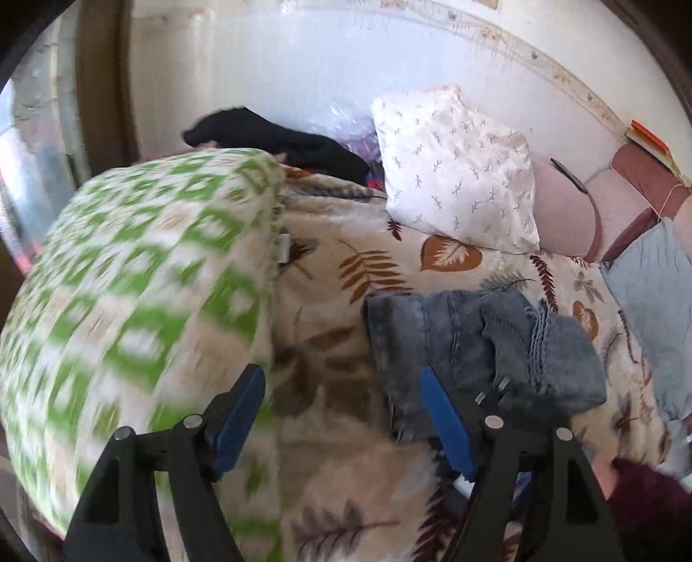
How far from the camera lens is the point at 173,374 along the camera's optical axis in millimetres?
100

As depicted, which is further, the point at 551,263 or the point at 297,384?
the point at 551,263

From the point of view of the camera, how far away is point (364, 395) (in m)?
0.261

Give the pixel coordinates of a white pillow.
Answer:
(459, 173)

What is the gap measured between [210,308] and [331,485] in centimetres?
19.0

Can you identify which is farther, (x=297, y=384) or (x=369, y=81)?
(x=369, y=81)

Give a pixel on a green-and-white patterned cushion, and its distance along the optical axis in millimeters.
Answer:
(130, 303), 116 millimeters

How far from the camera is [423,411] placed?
0.242m

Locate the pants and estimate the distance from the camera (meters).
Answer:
[480,346], 0.308 meters

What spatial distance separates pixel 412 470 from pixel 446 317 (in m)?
0.180

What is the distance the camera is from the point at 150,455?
5.5 centimetres

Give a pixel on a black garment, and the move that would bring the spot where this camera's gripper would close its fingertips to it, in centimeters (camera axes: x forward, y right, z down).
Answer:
(277,138), offset (32.7, -12.7, -35.4)

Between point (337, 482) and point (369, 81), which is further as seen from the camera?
point (369, 81)

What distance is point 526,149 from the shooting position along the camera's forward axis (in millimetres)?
456

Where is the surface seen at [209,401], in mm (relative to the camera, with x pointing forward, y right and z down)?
(102, -58, 46)

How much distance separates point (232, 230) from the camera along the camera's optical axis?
0.169m

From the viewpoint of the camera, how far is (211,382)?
0.354 ft

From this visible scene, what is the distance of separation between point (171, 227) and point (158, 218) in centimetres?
2.2

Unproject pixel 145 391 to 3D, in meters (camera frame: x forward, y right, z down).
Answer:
(0.090, -0.086, 0.042)

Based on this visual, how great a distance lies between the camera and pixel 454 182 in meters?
0.432

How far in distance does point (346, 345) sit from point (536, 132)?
3.083 feet
